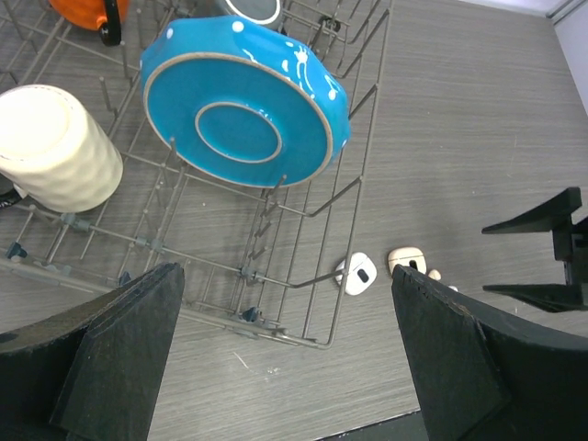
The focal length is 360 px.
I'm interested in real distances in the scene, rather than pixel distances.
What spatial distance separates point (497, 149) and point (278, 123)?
50.4 cm

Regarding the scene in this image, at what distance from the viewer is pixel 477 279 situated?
0.541 meters

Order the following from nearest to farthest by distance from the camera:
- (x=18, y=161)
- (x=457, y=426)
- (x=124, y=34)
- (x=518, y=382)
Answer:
(x=518, y=382), (x=457, y=426), (x=18, y=161), (x=124, y=34)

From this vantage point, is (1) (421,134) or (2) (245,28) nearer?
(2) (245,28)

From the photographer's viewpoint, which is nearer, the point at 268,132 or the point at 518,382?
the point at 518,382

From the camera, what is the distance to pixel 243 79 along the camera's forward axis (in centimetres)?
27.0

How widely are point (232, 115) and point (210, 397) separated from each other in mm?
290

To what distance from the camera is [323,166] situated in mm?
344

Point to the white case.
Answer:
(356, 272)

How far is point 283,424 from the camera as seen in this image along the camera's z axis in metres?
0.398

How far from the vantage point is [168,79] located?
28.2 cm

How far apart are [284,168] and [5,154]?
228 millimetres

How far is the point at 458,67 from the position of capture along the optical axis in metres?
0.666

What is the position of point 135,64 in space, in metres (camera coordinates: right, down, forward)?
(-0.202, -0.200, 0.452)

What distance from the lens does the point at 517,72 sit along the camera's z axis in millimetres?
722

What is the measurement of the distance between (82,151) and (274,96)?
6.45 inches

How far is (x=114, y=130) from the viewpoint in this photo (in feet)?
1.344

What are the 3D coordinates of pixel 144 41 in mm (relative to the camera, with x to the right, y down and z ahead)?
(-193, -232, 458)
